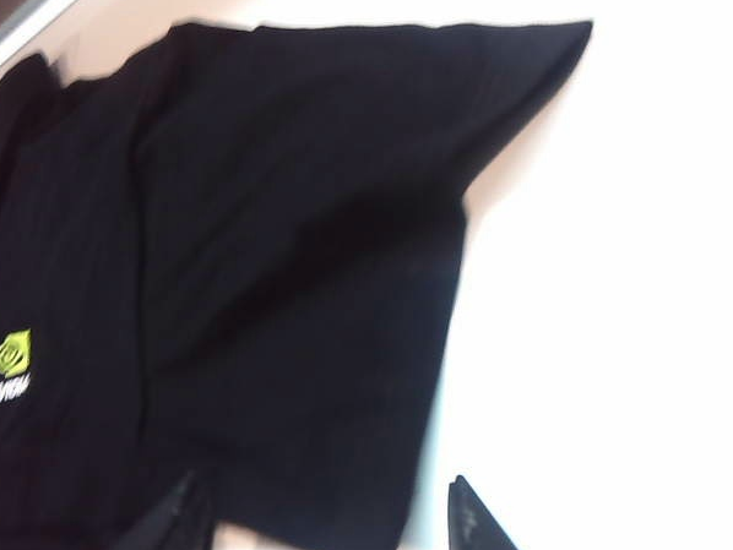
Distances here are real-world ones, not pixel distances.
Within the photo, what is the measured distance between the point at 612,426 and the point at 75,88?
1.085 ft

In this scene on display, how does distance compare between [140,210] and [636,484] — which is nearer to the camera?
[636,484]

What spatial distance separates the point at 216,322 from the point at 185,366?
2.0cm

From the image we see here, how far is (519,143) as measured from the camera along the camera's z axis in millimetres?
157

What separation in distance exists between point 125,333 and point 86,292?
1.67 inches

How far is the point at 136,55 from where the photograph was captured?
29.0 centimetres

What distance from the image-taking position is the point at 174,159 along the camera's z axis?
0.803 ft

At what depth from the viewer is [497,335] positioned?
145mm

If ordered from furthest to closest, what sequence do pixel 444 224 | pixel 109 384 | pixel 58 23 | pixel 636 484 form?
pixel 58 23
pixel 109 384
pixel 444 224
pixel 636 484

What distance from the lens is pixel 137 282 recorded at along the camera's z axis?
0.236 meters

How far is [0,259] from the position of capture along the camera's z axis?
320 millimetres

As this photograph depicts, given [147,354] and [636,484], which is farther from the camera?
[147,354]

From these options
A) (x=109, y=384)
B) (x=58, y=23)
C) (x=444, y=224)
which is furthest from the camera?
(x=58, y=23)

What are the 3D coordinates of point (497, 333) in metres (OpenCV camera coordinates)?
(0.034, 0.015, 0.145)

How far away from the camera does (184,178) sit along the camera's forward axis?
0.777 ft

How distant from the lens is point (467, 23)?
17.7cm

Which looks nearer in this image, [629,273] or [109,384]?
[629,273]

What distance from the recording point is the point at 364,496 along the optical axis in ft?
0.499

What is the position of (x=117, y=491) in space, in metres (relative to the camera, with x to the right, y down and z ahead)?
(-0.090, 0.078, 0.204)

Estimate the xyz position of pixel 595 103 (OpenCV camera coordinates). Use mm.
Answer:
(61, -46, 148)

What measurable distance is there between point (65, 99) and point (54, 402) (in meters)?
0.184

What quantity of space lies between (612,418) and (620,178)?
59 mm

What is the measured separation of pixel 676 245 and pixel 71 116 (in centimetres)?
31.2
